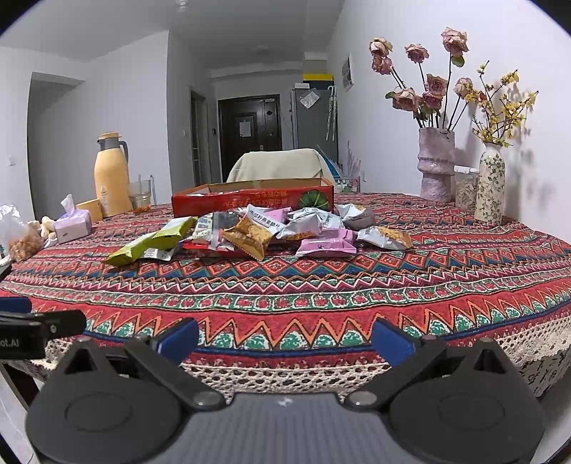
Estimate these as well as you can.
nearest pick (point (x=316, y=112), point (x=408, y=76)): point (x=408, y=76)
point (x=136, y=72) depth (from camera): 215 cm
point (x=449, y=104) range from camera: 66 cm
distance camera to point (x=203, y=207): 49 cm
